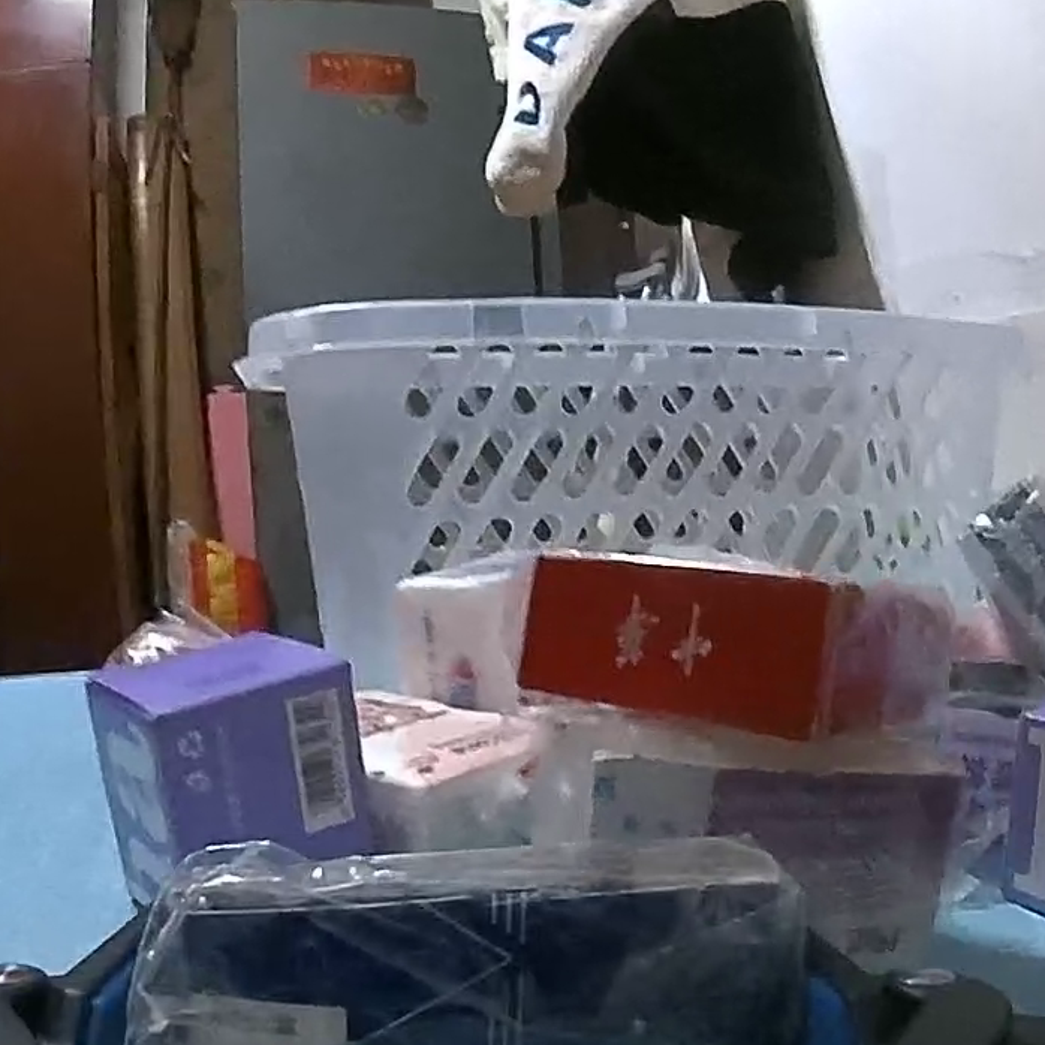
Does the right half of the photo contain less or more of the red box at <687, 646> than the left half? more
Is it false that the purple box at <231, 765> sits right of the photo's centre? yes
